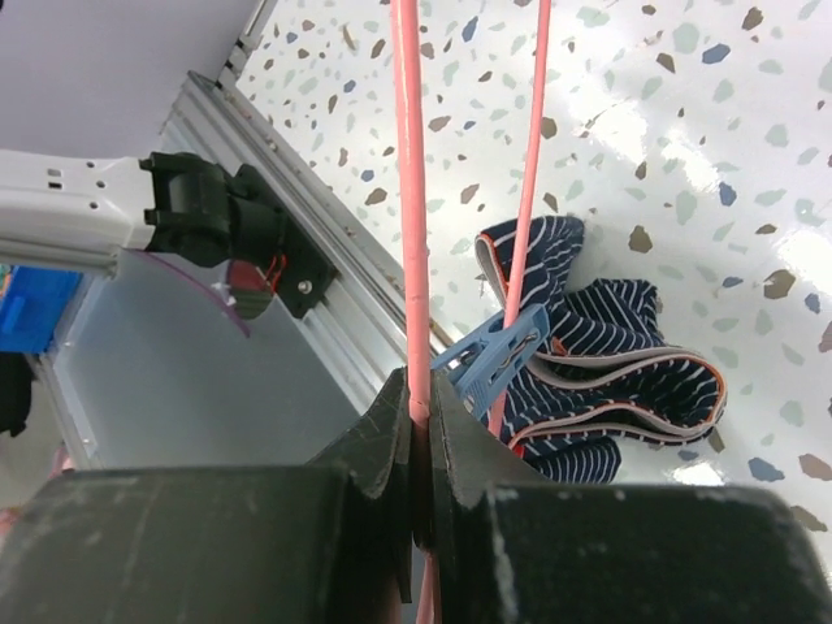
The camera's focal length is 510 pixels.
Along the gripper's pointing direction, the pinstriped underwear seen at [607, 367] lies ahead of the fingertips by 7.3 centimetres.
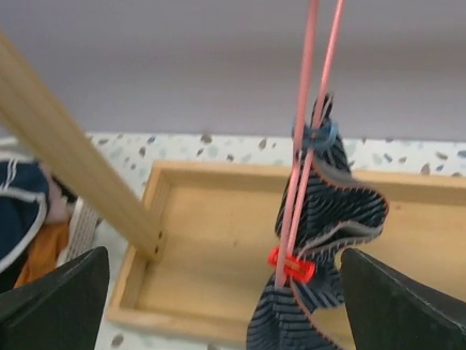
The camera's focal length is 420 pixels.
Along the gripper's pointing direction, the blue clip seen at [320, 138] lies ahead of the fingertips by 10.9 centimetres.
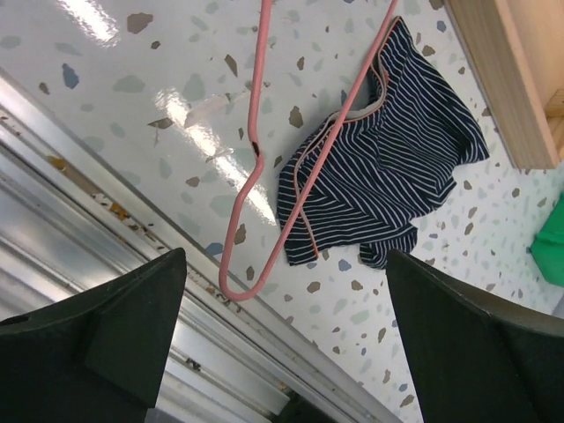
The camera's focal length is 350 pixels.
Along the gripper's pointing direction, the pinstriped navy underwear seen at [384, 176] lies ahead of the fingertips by 16.5 centimetres.
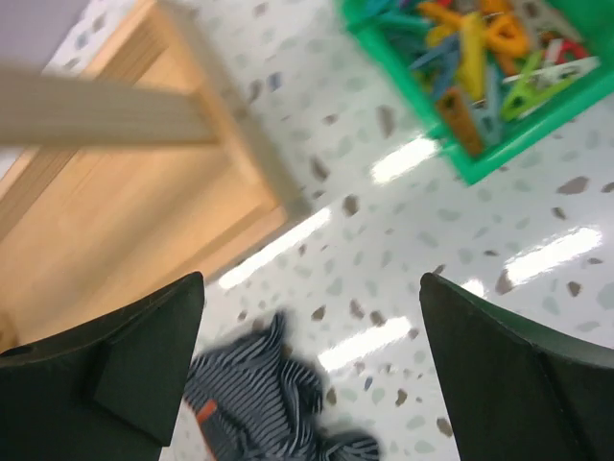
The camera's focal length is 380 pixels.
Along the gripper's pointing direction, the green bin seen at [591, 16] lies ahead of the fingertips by 16.4 centimetres.
